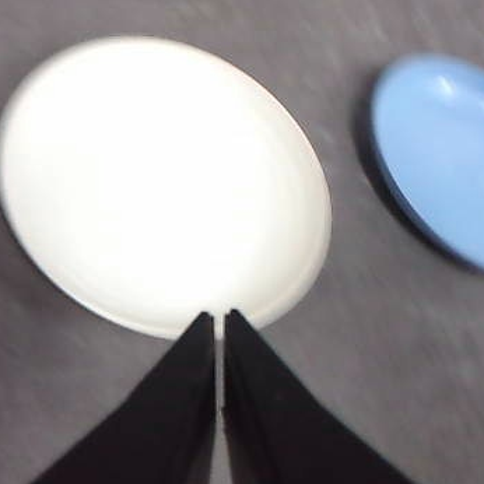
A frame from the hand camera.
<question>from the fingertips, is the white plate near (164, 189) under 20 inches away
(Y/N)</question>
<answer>Y.</answer>
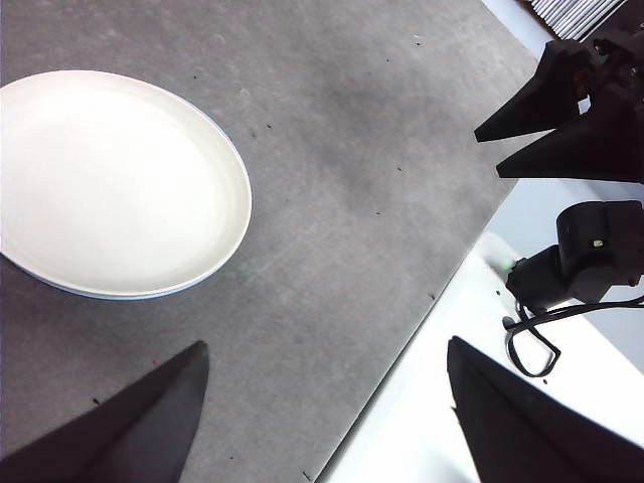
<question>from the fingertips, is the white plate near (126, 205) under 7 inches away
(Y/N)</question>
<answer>N.</answer>
